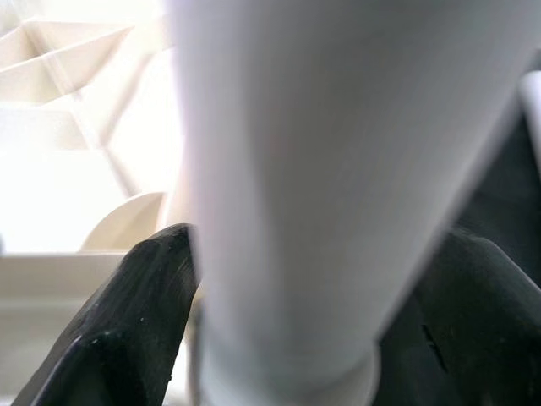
- How far away does pixel 326,59 sit from the point where this was shot? Answer in inches. Roughly is fine.
- 2 in.
- What's the depth of pixel 160,242 in this frame? Answer in inches. Roughly is fine.
- 3 in.
- Guess how far pixel 175,303 is from the lens. Answer in inches. Roughly is fine.
- 3 in.
